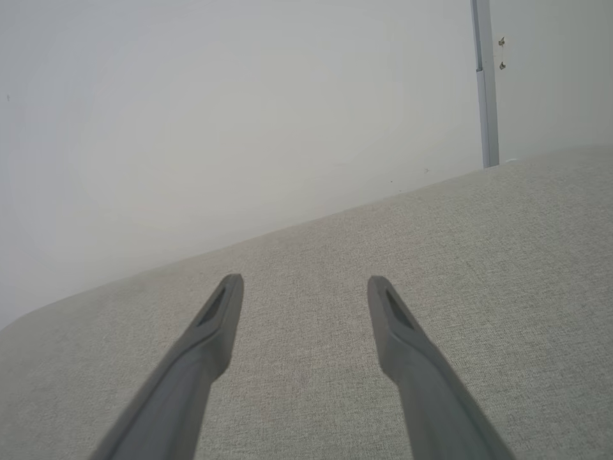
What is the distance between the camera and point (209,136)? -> approximately 548 millimeters
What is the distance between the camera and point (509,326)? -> approximately 204 millimeters
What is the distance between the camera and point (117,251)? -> approximately 656 millimeters
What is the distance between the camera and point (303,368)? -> approximately 226 millimeters
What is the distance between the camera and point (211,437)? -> approximately 207 millimeters
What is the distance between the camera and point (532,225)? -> approximately 278 millimeters
